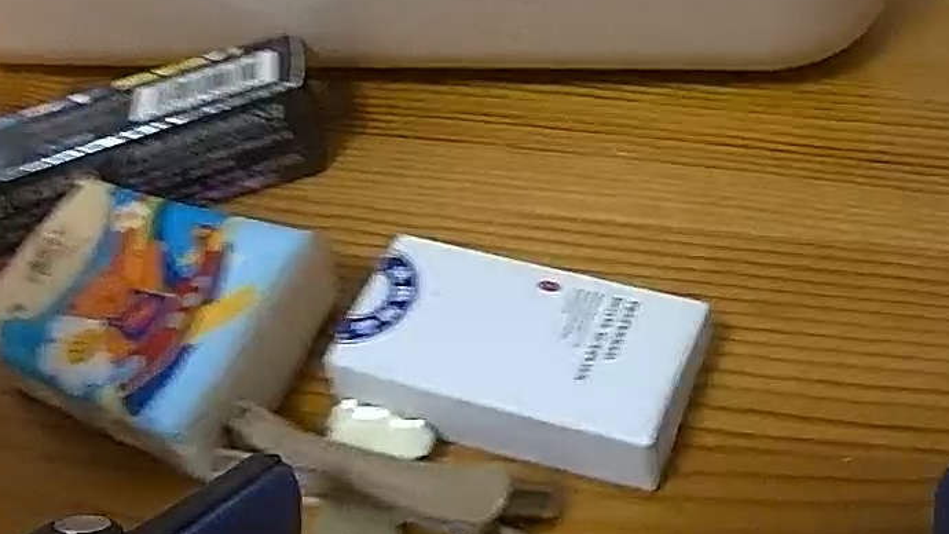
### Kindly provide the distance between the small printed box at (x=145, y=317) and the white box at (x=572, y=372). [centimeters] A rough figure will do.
Looks like 8 centimeters.

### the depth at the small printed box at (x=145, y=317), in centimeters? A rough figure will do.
Looks like 17 centimeters.

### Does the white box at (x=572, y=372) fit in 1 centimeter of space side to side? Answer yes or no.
no

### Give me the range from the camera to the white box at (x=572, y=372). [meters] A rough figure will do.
The depth is 0.17 meters.

